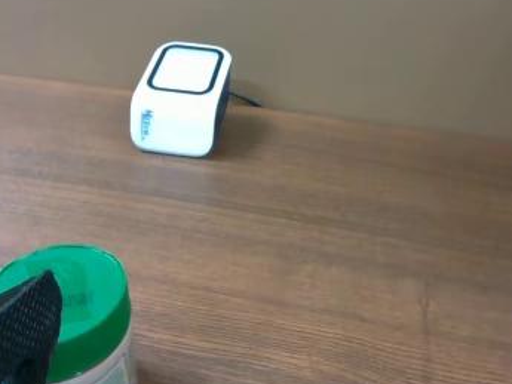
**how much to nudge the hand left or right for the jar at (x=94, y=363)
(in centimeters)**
The left/right displacement of the jar at (x=94, y=363) relative to the tool tip is 8.5 cm to the left.

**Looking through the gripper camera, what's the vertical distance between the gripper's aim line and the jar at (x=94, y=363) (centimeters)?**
In the eye-in-hand camera, the up/down gap between the gripper's aim and the jar at (x=94, y=363) is 10.6 cm down.

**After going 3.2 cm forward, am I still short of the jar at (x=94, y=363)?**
yes

